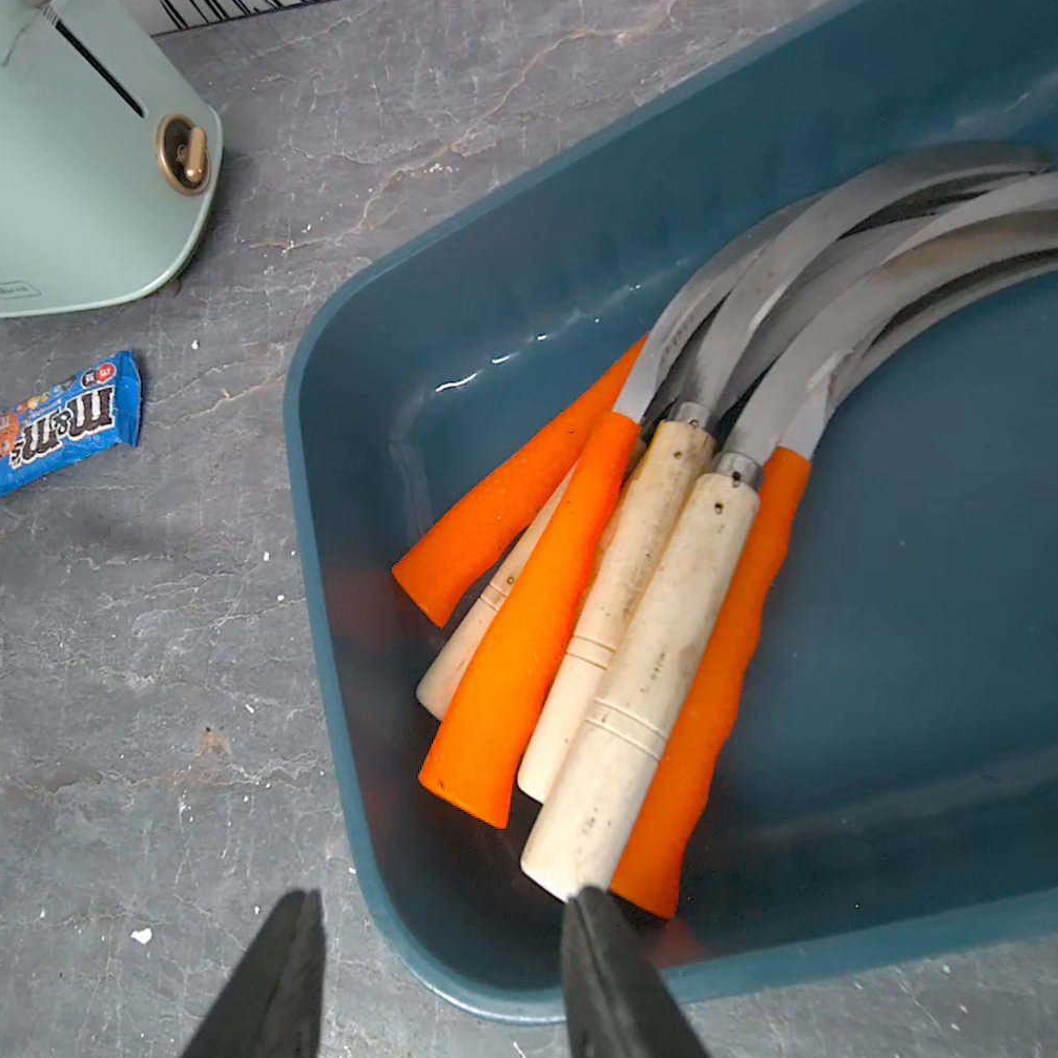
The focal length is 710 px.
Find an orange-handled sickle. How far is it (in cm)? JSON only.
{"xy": [471, 537], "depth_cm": 28.6}
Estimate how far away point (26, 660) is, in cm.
40.0
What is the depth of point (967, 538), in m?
0.234
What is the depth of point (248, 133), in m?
0.455
